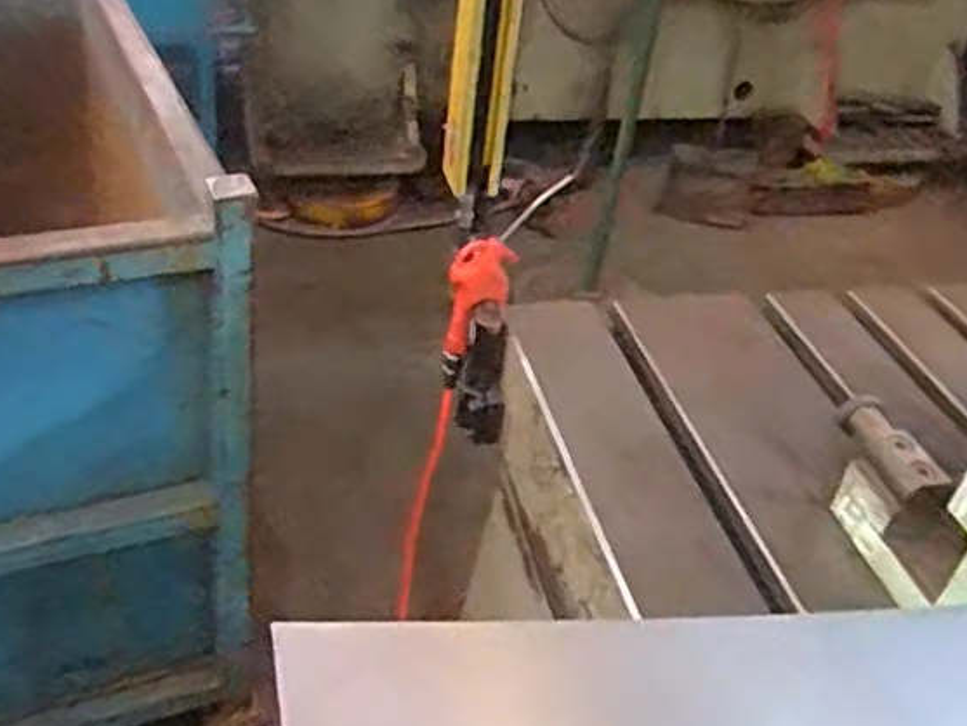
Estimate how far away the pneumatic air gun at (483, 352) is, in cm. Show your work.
Opposite edges: (491, 235), (474, 443)
Real size: about 22.7 cm
Apparent size = sqrt((491 - 474)^2 + (443 - 235)^2) = 209 px
Focal length: about 980 px
Depth = focal length * real size / apparent size = 980 * 22.7 / 209 = 106.4 cm
